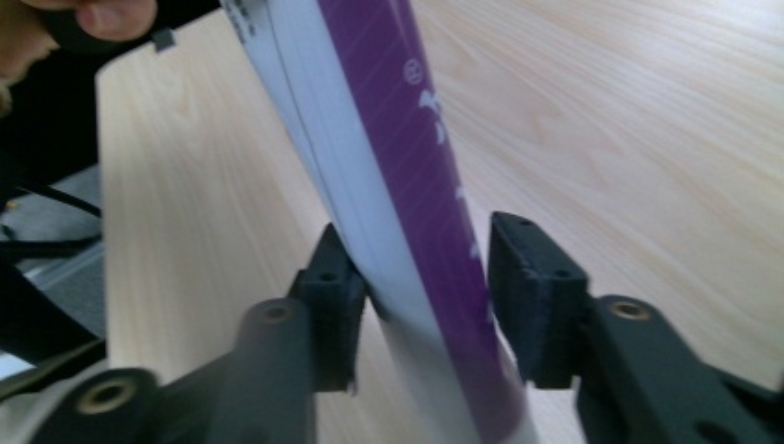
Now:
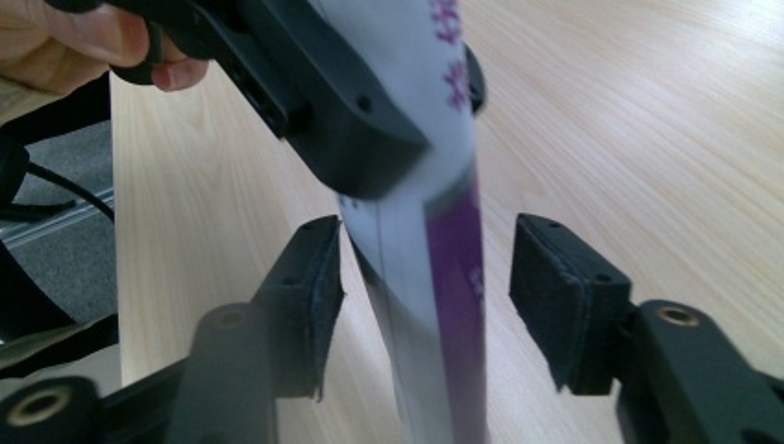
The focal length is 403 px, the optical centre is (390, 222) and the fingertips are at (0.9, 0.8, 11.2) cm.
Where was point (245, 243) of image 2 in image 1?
[241, 231]
